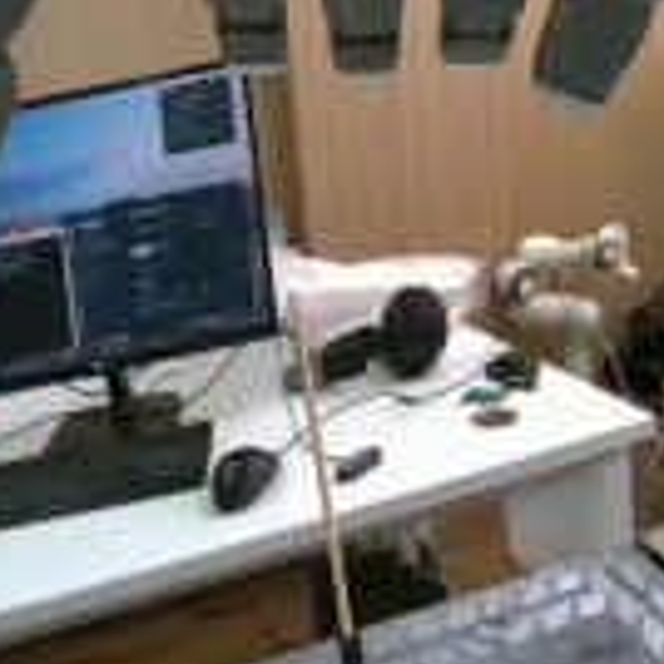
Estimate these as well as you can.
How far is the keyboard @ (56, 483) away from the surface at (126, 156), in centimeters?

37.7

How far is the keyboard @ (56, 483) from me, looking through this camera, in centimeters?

85.9

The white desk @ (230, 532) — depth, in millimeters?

716

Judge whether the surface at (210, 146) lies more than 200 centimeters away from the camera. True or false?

False.

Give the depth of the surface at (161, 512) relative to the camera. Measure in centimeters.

78.4

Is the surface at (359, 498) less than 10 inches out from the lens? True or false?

False.

